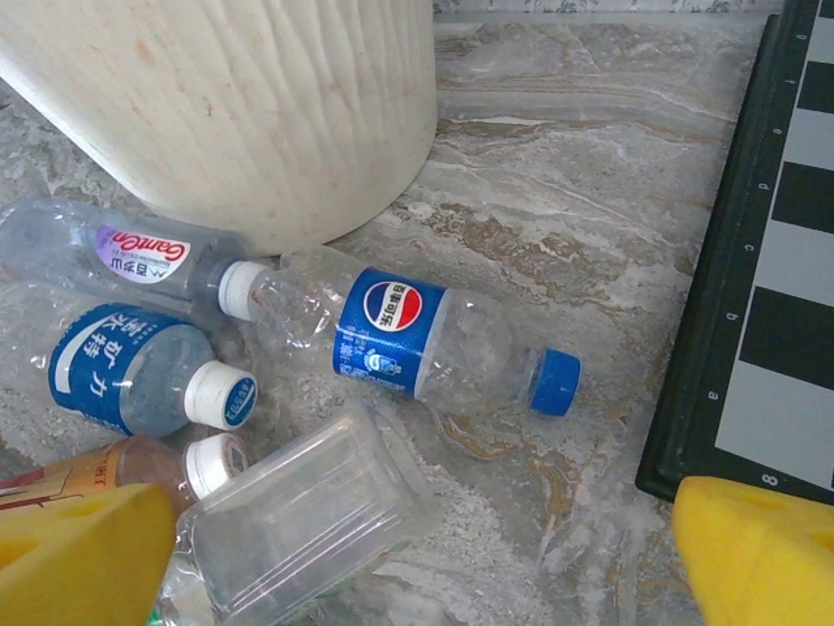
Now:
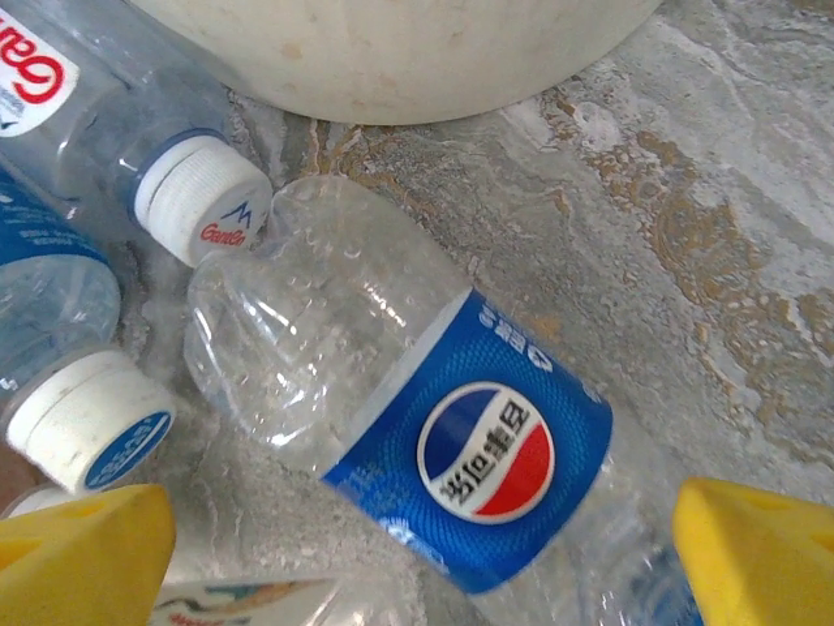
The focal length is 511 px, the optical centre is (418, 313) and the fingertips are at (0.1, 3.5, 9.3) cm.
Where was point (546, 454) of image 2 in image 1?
[417, 296]
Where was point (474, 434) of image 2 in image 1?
[385, 297]
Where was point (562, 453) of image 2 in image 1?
[423, 296]
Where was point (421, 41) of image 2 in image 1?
[321, 190]
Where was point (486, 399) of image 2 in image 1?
[385, 286]
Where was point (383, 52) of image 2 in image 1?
[308, 200]
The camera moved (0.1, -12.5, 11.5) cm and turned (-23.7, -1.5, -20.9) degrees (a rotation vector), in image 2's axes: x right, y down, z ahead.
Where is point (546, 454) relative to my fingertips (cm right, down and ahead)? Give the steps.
In image 1: (417, 296)
Lens distortion: small
With the camera's turn undone = (417, 296) rotated by (23.7, 1.5, 20.9) degrees = (479, 77)
Parallax in y = 77 − 454 = -377 px
Pixels from centre = 77 − 313 = -236 px
Depth = (focal length × move down − pixels from centre × move ahead) ÷ parallax = (511 × (-12.5) − (-236) × 11.5) ÷ (-377) = (-6387.5 − (-2714)) ÷ (-377) = -3673.5 ÷ (-377) = 9.7 cm
Right of the camera = (x − centre x) × depth ÷ focal length = (546 − 418) × 9.7 ÷ 511 = 2.4 cm
Down from the camera = (y − centre y) × depth ÷ focal length = (454 − 313) × 9.7 ÷ 511 = 2.7 cm
From the fingertips = (right, down, depth) − fingertips = (2.4, 2.7, 9.7) − (0.1, 3.5, 9.3) = (2.3, -0.8, 0.4) cm
Between the fingers? maybe
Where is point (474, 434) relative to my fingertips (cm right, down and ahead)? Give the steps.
In image 1: (385, 297)
Lens distortion: small
With the camera's turn undone = (385, 297) rotated by (23.7, 1.5, 20.9) degrees = (446, 65)
Parallax in y = 65 − 434 = -369 px
Pixels from centre = 65 − 313 = -248 px
Depth = (focal length × move down − pixels from centre × move ahead) ÷ parallax = (511 × (-12.5) − (-248) × 11.5) ÷ (-369) = (-6387.5 − (-2852)) ÷ (-369) = -3535.5 ÷ (-369) = 9.6 cm
Right of the camera = (x − centre x) × depth ÷ focal length = (474 − 418) × 9.6 ÷ 511 = 1.1 cm
Down from the camera = (y − centre y) × depth ÷ focal length = (434 − 313) × 9.6 ÷ 511 = 2.3 cm
From the fingertips = (right, down, depth) − fingertips = (1.1, 2.3, 9.6) − (0.1, 3.5, 9.3) = (1.0, -1.2, 0.3) cm
Between the fingers? maybe
